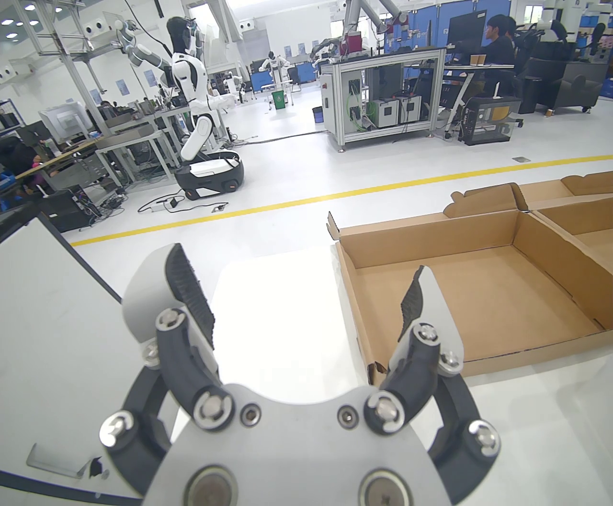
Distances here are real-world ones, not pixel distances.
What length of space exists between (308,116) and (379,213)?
141.48 inches

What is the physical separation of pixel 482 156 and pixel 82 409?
3094 millimetres

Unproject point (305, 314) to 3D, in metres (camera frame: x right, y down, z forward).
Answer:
(0.011, 0.093, 0.368)

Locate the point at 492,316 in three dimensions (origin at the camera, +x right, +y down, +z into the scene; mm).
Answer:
(262, 81, 298)

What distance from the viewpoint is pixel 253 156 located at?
319.8 cm

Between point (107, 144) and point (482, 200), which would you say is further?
point (107, 144)

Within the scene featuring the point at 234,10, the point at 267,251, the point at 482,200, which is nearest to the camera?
the point at 482,200

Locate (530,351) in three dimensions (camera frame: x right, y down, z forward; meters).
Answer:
(0.256, 0.105, 0.233)

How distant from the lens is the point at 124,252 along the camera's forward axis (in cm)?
193.2

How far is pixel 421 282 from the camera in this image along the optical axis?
10.6 centimetres

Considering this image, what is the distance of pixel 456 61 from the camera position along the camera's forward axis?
229.8 cm

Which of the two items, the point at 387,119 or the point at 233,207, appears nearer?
the point at 233,207

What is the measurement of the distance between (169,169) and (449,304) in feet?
12.712

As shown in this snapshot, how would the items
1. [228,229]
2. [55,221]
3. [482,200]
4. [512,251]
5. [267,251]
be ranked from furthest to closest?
[55,221]
[228,229]
[267,251]
[482,200]
[512,251]

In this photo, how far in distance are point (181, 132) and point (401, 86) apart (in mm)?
3011

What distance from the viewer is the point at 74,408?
1.231ft

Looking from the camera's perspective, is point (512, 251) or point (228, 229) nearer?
point (512, 251)

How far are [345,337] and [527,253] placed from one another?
0.337 meters

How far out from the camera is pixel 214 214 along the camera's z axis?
2.180 metres

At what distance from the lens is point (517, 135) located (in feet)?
7.944

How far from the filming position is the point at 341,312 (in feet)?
1.191

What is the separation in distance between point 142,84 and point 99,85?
100.5 cm

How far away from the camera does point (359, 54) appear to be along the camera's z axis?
7.924 feet
